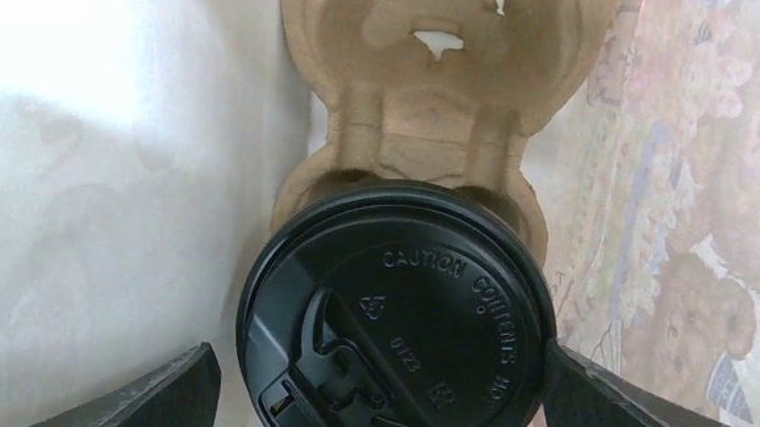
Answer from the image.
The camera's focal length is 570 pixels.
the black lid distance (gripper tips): 0.9 centimeters
